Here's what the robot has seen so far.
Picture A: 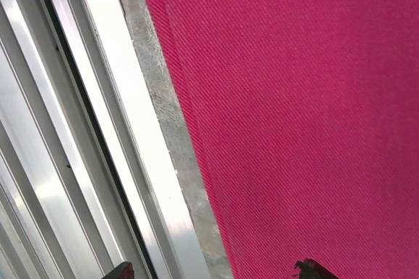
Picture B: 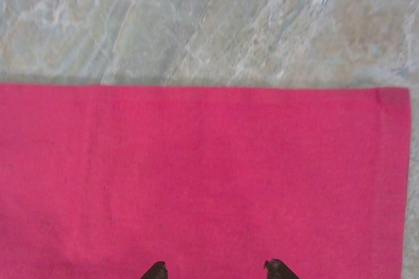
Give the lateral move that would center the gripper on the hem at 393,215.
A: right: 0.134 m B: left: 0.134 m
A
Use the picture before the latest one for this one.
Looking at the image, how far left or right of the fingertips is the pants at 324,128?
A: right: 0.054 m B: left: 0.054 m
A
